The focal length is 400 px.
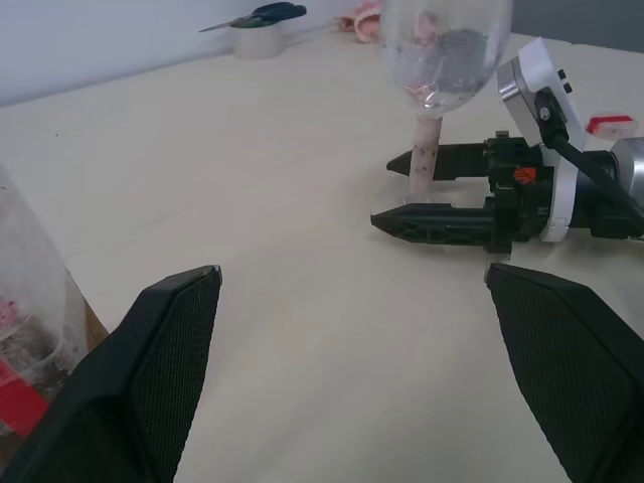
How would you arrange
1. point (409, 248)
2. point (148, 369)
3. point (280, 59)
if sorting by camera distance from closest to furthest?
point (148, 369) < point (409, 248) < point (280, 59)

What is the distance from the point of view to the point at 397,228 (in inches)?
10.07

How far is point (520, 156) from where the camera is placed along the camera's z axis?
0.786 feet

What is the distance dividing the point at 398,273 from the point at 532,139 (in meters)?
0.106

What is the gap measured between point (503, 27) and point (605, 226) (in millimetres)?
124

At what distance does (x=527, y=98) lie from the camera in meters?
0.199

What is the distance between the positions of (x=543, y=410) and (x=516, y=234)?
0.584 feet

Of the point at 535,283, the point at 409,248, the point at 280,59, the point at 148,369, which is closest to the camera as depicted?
the point at 148,369

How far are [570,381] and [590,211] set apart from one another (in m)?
0.196

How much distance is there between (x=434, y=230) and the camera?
0.244m

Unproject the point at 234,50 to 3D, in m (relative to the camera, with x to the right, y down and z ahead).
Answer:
(-0.143, -0.319, 0.646)

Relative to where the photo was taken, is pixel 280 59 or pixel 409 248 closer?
pixel 409 248

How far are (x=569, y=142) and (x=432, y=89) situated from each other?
2.95 inches

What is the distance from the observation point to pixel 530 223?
0.750 feet

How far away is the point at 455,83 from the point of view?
0.673 feet

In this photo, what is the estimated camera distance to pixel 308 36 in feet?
2.434

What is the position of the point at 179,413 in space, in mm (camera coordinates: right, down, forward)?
(-26, 31, 72)

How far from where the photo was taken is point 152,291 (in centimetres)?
7.6

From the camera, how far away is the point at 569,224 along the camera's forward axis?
22.4 cm

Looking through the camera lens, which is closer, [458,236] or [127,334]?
[127,334]

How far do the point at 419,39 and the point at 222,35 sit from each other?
1.918 feet

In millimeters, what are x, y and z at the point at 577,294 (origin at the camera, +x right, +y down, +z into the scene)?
(48, 9, 74)
